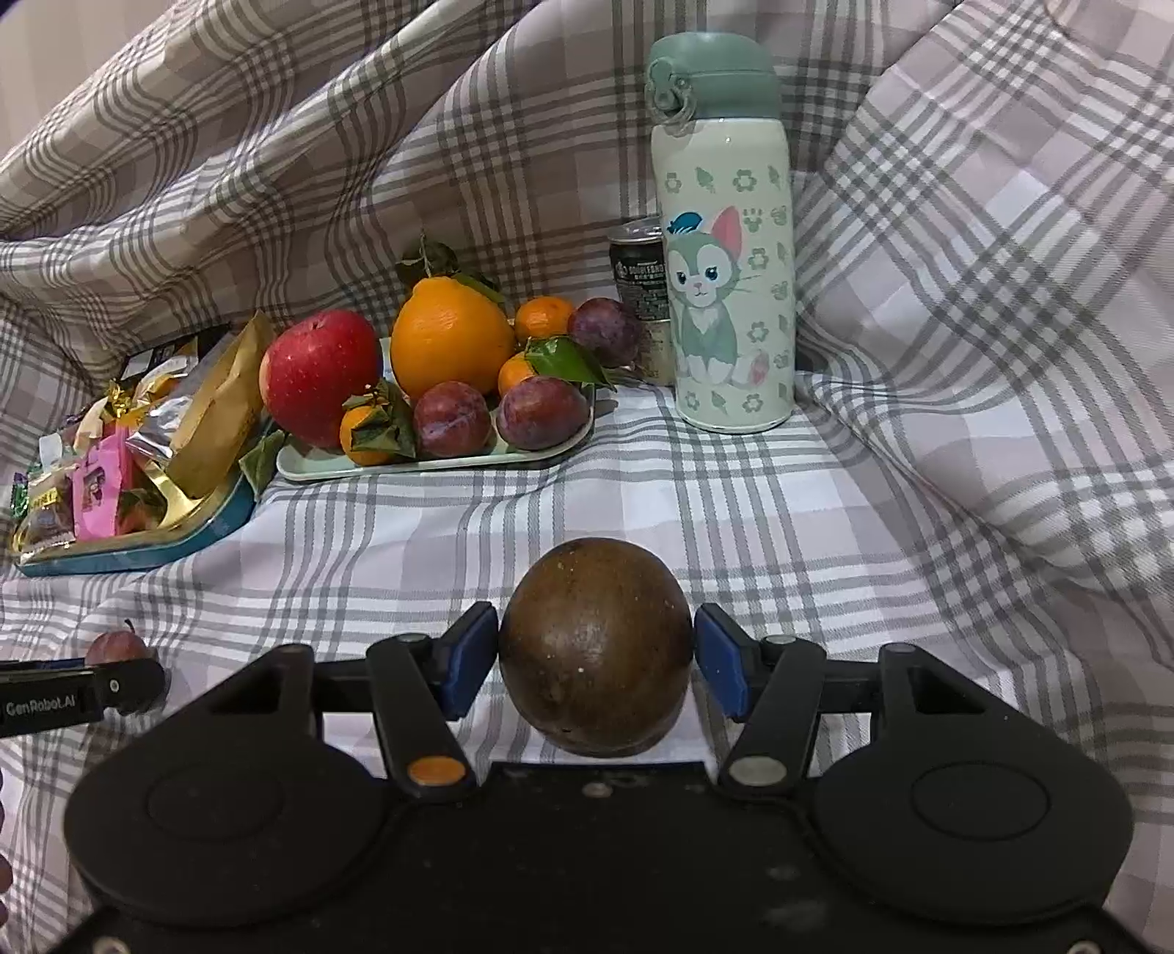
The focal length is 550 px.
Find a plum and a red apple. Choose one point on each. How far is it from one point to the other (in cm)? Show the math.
Plum: at (540, 412), depth ≈ 25.0 cm
Red apple: at (328, 359), depth ≈ 26.2 cm
Gap in the image plane ≈ 12.2 cm
Depth gap = 26.2 − 25.0 = 1.2 cm
Straight-line distance = √(gap in the image plane² + depth gap²) = √(12.2² + 1.2²) = 12.3 cm
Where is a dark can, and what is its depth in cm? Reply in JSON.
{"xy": [637, 253], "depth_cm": 28.0}
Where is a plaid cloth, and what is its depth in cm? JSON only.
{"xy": [963, 488], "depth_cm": 16.0}
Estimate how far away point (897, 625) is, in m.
0.185
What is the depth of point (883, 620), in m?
0.187
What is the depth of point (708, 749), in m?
0.159
